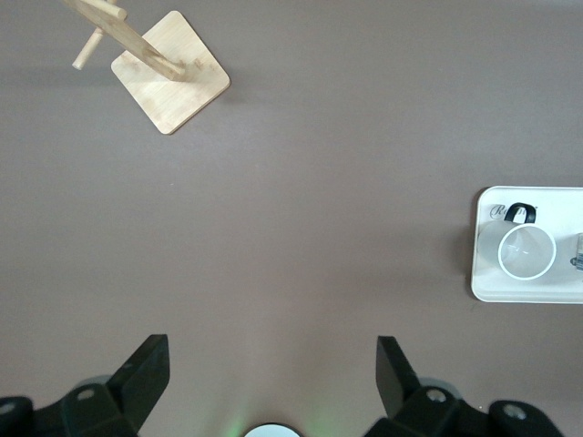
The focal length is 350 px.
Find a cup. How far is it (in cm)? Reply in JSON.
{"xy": [521, 248], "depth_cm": 66.3}
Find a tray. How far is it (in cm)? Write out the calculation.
Position in the image: (559, 205)
Edge pixels: (526, 301), (529, 187)
Size in pixels = sqrt((529 - 526)^2 + (301 - 187)^2) = 114 px
Real size ≈ 22.0 cm
Depth = focal length * real size / size in pixels = 350 * 22.0 / 114 = 67.5 cm
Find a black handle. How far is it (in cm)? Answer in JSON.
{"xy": [531, 213], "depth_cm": 64.0}
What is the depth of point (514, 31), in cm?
61.7
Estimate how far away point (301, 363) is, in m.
0.70
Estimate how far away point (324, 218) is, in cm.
66.7
